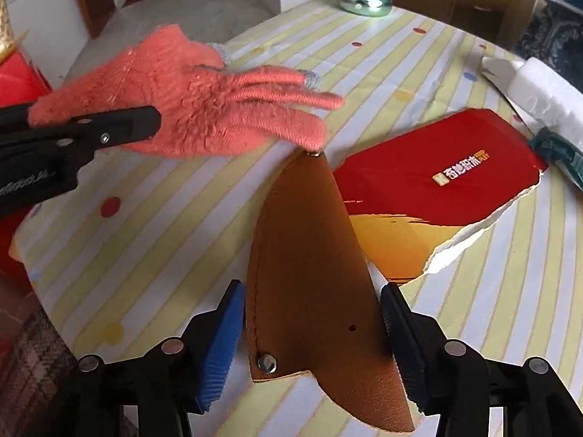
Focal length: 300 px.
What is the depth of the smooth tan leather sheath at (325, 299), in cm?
11.6
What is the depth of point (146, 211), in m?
0.147
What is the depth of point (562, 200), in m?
0.155
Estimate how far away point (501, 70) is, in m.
0.223
